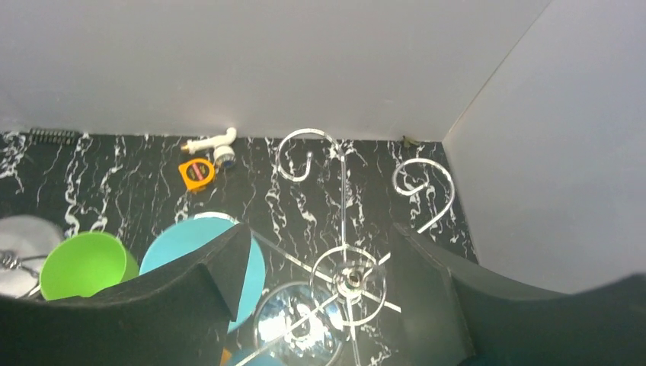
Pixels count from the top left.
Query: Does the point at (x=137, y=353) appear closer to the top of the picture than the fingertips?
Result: No.
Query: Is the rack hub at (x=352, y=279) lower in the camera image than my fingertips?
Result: Yes.
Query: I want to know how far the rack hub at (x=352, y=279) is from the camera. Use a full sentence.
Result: The rack hub at (x=352, y=279) lies at roughly 556 millimetres from the camera.
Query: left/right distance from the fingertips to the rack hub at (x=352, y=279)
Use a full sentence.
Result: The side offset from the fingertips to the rack hub at (x=352, y=279) works out to 58 millimetres to the right.
